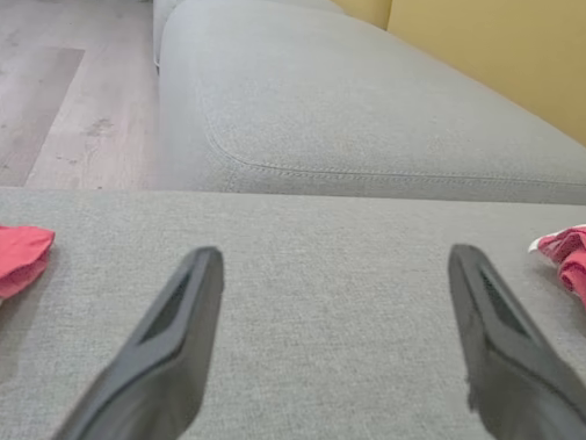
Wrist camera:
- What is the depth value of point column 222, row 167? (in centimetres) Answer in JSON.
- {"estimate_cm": 59}
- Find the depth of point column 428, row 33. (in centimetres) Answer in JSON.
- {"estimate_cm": 135}
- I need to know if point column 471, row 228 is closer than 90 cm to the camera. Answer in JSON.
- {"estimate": true}
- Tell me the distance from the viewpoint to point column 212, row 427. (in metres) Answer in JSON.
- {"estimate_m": 0.21}
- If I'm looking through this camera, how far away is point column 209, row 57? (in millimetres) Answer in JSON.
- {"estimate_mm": 887}
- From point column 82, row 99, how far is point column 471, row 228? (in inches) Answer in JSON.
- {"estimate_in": 60}
